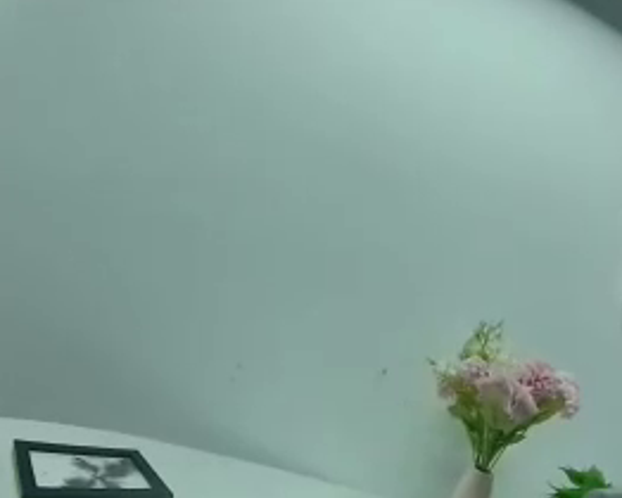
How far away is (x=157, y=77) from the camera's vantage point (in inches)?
32.42

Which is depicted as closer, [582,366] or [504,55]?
[582,366]

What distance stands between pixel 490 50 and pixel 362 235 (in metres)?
0.629

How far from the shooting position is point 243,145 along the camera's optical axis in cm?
75.6

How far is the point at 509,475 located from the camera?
0.546m

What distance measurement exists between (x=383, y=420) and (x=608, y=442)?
55.5 centimetres

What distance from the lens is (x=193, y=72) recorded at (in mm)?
822

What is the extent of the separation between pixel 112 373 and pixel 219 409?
0.726ft

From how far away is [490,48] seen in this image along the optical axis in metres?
0.861

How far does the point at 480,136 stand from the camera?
30.39 inches

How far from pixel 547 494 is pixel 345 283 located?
62.6cm

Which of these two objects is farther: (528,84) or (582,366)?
(528,84)

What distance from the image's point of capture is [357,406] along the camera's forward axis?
23.46 inches

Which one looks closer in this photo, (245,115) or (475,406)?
(475,406)

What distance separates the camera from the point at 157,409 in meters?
0.598

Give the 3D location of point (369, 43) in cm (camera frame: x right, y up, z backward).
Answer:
(12.2, 49.1, -84.5)

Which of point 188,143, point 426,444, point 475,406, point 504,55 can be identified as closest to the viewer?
point 475,406

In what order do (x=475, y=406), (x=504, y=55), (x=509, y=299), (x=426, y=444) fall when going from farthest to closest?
(x=504, y=55), (x=509, y=299), (x=426, y=444), (x=475, y=406)

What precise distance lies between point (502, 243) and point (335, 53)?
562 mm

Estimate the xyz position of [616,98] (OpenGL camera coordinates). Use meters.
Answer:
(0.836, 0.503, -0.847)

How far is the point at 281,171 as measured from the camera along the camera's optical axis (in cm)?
73.6

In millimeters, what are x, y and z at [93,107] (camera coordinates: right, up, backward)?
(-495, 346, -807)

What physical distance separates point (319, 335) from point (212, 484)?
0.316 m
